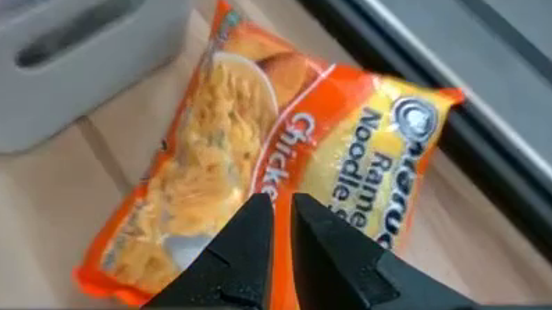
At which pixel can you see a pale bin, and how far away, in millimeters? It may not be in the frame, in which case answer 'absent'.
[43, 46], 162 millimeters
